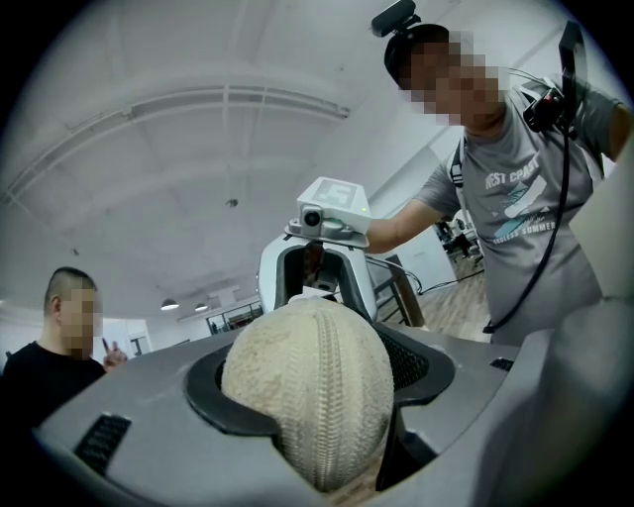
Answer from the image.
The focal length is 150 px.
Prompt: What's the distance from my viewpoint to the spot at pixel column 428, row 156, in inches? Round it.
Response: Around 61 inches.

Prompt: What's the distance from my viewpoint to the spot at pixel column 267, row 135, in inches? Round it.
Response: Around 83 inches.

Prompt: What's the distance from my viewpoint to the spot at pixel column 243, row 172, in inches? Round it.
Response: Around 102 inches.

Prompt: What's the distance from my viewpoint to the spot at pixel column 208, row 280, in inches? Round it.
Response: Around 244 inches.

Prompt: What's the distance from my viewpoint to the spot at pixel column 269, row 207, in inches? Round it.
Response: Around 156 inches.

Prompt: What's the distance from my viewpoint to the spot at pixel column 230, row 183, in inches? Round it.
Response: Around 107 inches.

